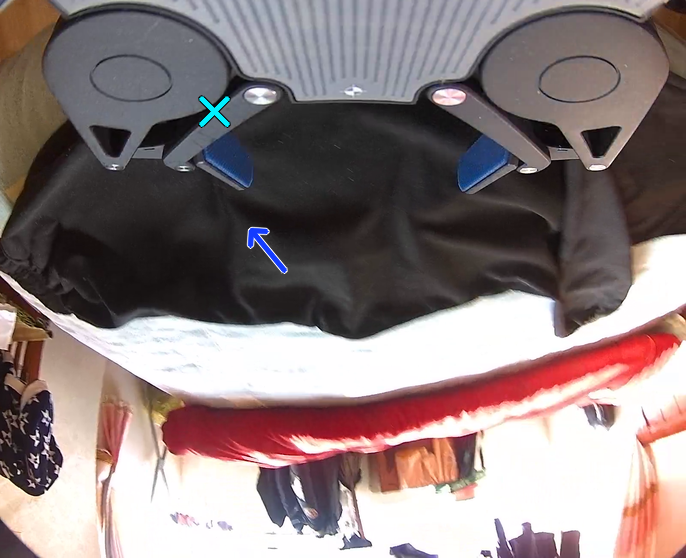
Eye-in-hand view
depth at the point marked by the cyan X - 6.1 cm
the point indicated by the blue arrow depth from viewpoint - 20.4 cm
